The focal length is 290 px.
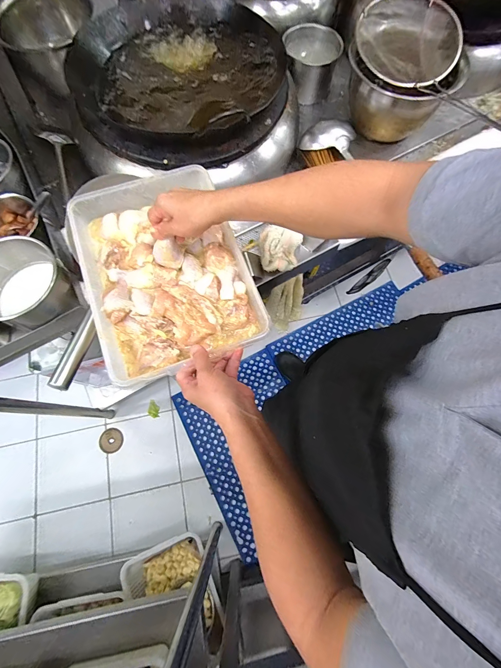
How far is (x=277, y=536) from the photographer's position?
0.995 ft

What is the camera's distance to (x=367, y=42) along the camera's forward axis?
2.171 ft

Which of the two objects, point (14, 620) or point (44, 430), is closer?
point (14, 620)

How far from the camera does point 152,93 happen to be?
24.20 inches

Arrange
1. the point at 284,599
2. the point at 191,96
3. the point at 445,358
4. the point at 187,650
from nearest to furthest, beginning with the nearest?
the point at 445,358, the point at 284,599, the point at 187,650, the point at 191,96

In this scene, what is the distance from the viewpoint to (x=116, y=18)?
2.096 feet

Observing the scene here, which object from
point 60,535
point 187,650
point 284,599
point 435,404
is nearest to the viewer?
point 435,404

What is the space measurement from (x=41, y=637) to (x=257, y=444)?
2.639 ft

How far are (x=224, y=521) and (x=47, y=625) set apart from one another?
604 millimetres

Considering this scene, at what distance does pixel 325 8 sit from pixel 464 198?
96.2cm

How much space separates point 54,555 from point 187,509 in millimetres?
544

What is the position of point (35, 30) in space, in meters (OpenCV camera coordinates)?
(-0.554, -0.782, 0.736)

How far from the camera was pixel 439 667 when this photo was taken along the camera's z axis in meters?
0.149

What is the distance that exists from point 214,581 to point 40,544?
0.744 m

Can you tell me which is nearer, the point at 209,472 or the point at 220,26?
the point at 220,26

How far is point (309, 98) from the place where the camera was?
779 mm

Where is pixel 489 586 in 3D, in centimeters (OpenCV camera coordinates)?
(11.5, 12.2, 13.8)

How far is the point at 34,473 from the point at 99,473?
0.284 metres

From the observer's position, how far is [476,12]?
0.675 meters

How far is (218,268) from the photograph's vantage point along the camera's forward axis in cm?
50.6

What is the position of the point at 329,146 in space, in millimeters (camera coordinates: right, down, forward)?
(188, -443, 675)

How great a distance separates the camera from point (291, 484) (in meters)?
0.340

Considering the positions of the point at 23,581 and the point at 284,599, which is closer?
the point at 284,599
